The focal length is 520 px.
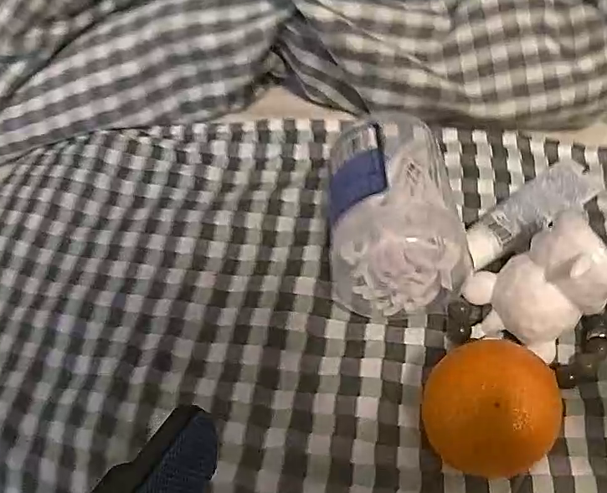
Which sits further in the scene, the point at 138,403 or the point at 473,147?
the point at 473,147

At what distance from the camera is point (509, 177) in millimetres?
285

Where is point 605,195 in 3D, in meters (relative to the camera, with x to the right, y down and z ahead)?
(0.180, -0.033, 0.273)

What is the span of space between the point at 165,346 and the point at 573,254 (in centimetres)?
19.4

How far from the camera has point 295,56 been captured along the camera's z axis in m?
0.330

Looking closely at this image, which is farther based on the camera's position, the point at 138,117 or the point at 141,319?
the point at 138,117

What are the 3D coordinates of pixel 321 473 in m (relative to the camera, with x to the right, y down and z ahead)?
(0.004, 0.091, 0.196)

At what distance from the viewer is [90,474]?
20.5 centimetres

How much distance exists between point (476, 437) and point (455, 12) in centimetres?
25.5

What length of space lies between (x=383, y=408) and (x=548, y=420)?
0.071 metres

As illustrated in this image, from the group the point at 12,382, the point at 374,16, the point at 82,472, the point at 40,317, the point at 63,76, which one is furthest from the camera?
the point at 63,76

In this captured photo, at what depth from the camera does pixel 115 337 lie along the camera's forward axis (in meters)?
0.253

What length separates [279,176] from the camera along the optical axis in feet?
1.021

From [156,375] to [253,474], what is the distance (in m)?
0.070

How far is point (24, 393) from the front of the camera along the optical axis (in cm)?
23.4

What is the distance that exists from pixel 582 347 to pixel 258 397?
0.155m

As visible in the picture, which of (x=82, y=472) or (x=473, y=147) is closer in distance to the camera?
(x=82, y=472)

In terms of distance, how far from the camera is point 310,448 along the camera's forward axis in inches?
8.02

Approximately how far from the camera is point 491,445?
0.168 meters

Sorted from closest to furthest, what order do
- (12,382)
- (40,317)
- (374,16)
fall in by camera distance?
(12,382)
(40,317)
(374,16)

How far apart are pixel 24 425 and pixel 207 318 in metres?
0.113

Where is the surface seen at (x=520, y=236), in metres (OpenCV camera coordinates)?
(0.114, -0.006, 0.257)

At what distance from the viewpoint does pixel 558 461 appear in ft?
0.600
